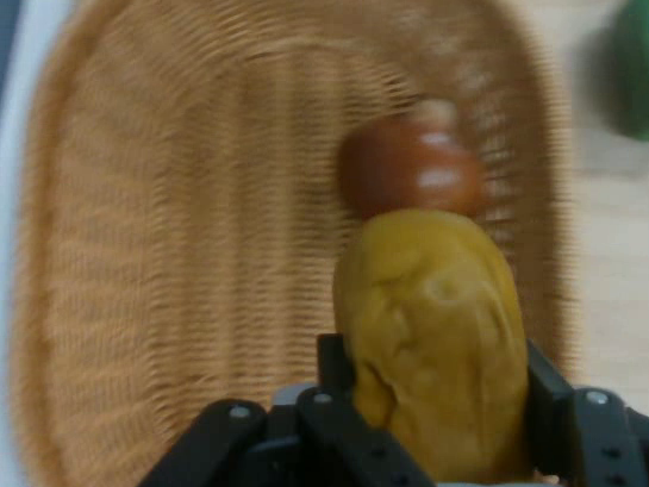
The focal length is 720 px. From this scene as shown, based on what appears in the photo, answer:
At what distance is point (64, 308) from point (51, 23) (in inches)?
7.43

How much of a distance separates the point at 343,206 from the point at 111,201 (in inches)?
5.00

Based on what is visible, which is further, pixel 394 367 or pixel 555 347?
pixel 555 347

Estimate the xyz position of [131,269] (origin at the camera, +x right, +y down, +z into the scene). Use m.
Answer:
(-0.106, 0.014, 0.394)

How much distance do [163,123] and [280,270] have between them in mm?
109

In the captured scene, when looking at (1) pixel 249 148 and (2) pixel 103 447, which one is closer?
(2) pixel 103 447

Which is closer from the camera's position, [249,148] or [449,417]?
[449,417]

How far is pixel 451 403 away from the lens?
14.8 cm

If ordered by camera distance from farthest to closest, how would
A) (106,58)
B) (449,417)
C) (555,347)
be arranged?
(106,58), (555,347), (449,417)

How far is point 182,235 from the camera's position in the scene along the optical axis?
40.8cm

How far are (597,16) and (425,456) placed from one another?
34.6 cm

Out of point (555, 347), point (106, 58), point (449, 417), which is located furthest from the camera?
point (106, 58)

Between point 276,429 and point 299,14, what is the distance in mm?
329

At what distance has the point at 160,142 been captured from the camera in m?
0.411

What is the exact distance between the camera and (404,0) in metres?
0.393

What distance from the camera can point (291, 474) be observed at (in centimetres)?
13.2

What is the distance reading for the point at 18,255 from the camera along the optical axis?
1.117ft

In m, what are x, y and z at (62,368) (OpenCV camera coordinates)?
(-0.129, 0.062, 0.354)

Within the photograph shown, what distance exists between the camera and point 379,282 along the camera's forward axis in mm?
154

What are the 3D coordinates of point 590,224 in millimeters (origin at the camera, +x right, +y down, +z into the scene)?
(145, -10, 401)

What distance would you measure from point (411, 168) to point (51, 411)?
0.208 metres

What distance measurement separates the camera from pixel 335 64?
1.368ft

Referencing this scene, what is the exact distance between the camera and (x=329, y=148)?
410 millimetres
